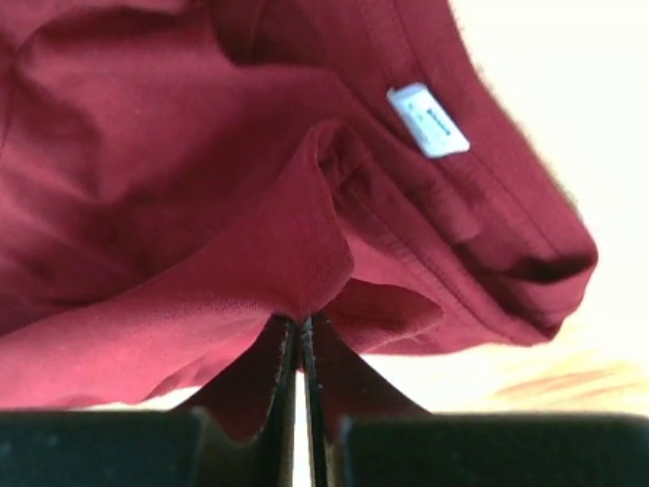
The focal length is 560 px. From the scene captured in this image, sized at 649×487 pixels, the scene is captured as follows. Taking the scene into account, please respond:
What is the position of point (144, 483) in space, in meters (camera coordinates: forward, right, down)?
(0.031, -0.010, 0.014)

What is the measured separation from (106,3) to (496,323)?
0.612ft

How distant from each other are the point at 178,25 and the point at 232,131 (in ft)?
0.137

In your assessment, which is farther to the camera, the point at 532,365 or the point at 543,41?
the point at 532,365

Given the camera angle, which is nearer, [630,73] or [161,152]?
[630,73]

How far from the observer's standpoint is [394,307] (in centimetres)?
19.7

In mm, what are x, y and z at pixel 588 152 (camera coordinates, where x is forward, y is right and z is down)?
(197, 92, -32)

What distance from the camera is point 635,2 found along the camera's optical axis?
0.163m

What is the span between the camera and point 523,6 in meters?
0.167

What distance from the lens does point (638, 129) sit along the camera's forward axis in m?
0.189

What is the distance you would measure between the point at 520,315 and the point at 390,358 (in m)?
0.071

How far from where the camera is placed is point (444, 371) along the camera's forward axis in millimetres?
286

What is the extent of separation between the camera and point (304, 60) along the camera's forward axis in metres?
0.179

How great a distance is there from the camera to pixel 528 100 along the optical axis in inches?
7.34

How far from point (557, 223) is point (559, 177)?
0.018 metres

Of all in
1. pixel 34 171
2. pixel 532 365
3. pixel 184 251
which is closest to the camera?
pixel 34 171

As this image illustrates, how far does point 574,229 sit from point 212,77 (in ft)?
0.461

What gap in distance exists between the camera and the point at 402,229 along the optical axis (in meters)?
0.211

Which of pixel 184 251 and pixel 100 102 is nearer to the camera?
pixel 100 102

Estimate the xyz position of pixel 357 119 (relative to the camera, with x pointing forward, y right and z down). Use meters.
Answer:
(0.189, 0.011, -0.042)

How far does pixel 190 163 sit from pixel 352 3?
0.277 ft

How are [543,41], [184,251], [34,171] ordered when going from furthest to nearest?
[184,251] → [34,171] → [543,41]

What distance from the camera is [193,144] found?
20.3 centimetres
